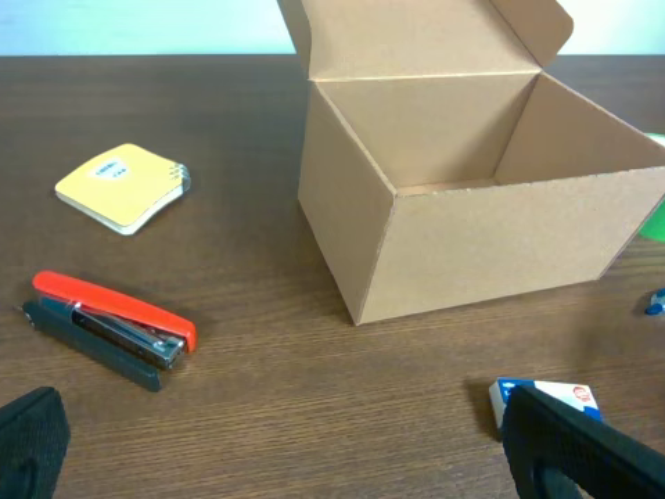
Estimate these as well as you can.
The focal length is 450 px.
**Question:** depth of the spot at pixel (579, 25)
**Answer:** 68 centimetres, roughly.

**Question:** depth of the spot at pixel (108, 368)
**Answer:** 24 centimetres, roughly.

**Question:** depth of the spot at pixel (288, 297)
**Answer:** 30 centimetres, roughly.

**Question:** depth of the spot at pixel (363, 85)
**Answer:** 32 centimetres, roughly.

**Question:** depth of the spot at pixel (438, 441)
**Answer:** 24 centimetres, roughly.

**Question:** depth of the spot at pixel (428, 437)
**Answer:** 24 centimetres, roughly.

